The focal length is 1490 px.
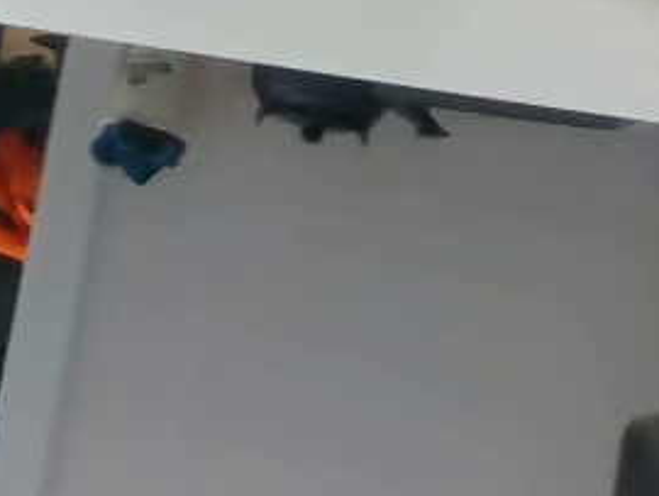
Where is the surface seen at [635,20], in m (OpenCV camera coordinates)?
(0.099, -0.074, 0.494)

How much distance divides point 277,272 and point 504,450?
27.3 cm

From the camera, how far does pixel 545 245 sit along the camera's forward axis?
143.3 centimetres

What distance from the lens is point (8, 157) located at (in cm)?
301.8

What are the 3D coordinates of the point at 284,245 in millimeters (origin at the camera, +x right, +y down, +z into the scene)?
(-44, -2, 1469)

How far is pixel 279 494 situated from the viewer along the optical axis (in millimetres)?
1447

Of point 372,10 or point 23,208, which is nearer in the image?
point 372,10

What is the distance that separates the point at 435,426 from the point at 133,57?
1.536 ft

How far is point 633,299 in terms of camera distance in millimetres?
1415

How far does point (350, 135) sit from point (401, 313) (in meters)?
0.182

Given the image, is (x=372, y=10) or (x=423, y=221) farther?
(x=423, y=221)

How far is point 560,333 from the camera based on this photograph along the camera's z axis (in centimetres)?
142.3

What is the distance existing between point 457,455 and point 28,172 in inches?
70.12

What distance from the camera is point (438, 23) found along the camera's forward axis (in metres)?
0.538

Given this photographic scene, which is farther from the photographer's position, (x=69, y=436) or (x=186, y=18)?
(x=69, y=436)

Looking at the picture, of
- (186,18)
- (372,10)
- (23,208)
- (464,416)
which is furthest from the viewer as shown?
(23,208)

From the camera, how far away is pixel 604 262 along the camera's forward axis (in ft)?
4.668

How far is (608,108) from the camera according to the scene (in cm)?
63.0

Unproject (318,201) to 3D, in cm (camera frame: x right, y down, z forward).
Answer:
(-1.1, -4.6, 146.8)

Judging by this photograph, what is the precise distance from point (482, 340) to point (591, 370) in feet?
0.337

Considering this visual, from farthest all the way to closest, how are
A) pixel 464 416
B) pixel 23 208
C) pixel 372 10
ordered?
pixel 23 208 → pixel 464 416 → pixel 372 10

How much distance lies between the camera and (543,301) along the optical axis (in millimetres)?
1428

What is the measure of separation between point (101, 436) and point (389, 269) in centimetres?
32.9
